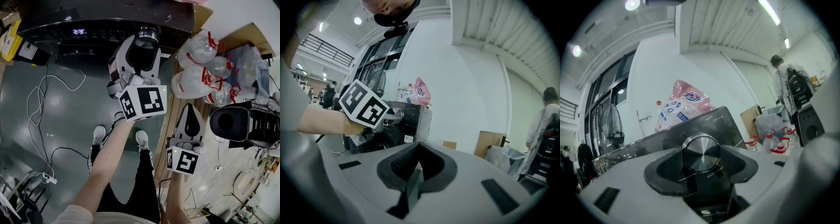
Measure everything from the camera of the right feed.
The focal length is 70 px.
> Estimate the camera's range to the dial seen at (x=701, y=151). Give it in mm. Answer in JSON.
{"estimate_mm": 87}
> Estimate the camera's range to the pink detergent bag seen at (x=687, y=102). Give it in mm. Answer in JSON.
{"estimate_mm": 238}
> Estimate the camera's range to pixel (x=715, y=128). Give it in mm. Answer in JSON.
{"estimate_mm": 128}
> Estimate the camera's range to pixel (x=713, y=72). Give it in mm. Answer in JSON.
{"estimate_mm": 1160}
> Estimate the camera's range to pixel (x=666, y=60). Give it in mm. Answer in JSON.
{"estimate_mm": 1025}
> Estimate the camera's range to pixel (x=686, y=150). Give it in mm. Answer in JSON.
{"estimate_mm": 84}
